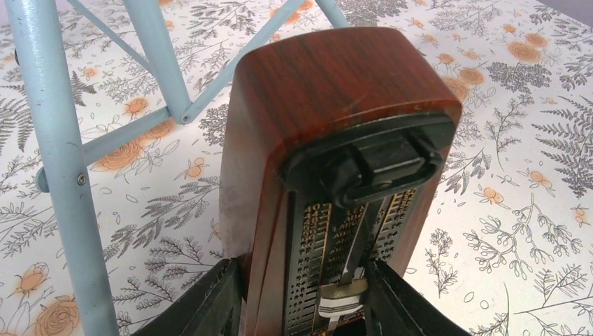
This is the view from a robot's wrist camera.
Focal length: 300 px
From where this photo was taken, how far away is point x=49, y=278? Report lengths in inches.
8.4 in or so.

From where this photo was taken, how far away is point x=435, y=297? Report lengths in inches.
8.8 in or so.

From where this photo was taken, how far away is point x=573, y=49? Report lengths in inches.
16.2 in or so.

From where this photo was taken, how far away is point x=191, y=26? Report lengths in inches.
15.4 in or so.

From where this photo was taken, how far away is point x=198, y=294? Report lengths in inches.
2.7 in or so.

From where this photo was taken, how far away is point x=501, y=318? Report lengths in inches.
8.6 in or so.

